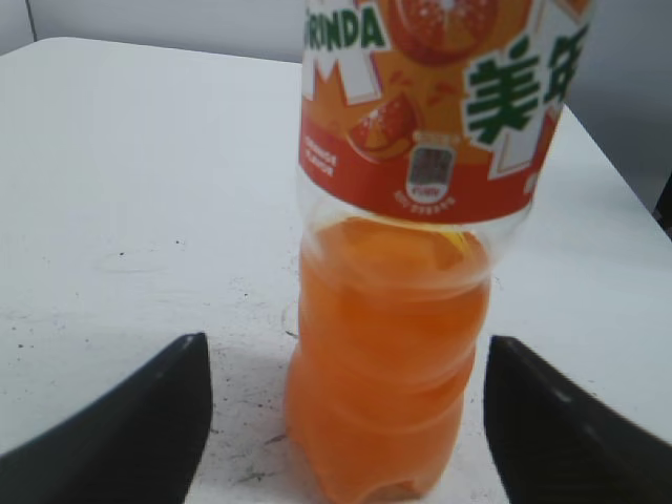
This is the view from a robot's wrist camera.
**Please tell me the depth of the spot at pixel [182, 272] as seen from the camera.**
The distance from the camera to the spot at pixel [182, 272] is 25.0 centimetres.

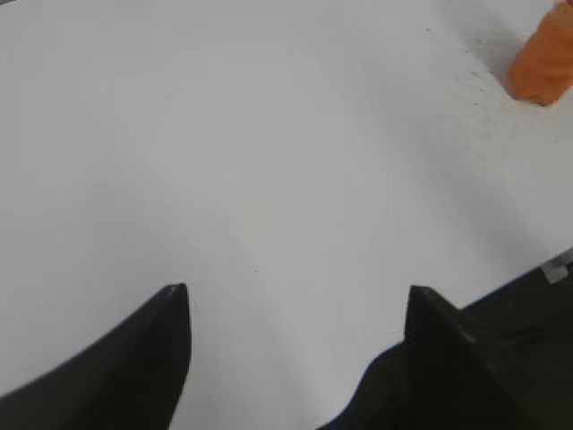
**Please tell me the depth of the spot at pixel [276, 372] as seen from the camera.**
The distance from the camera to the spot at pixel [276, 372] is 35.9 centimetres.

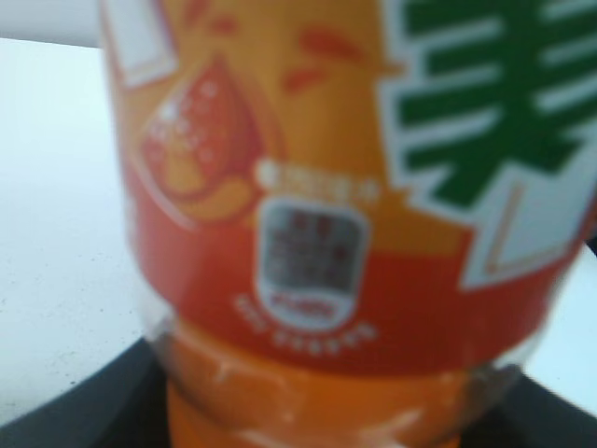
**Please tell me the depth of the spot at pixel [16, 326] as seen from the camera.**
The distance from the camera to the spot at pixel [16, 326] is 16.3 centimetres.

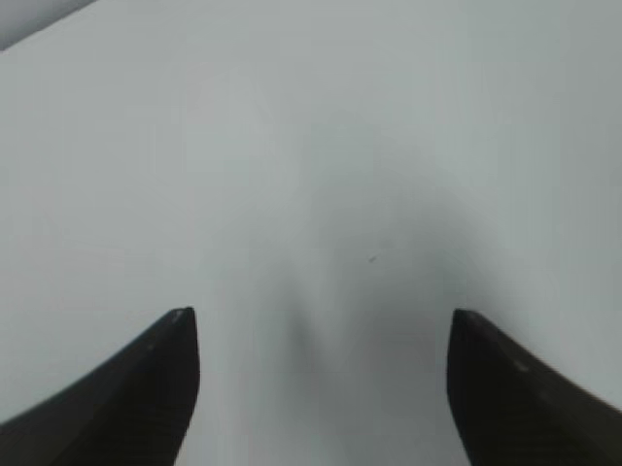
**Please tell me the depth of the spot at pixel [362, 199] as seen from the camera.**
The distance from the camera to the spot at pixel [362, 199] is 25.2 centimetres.

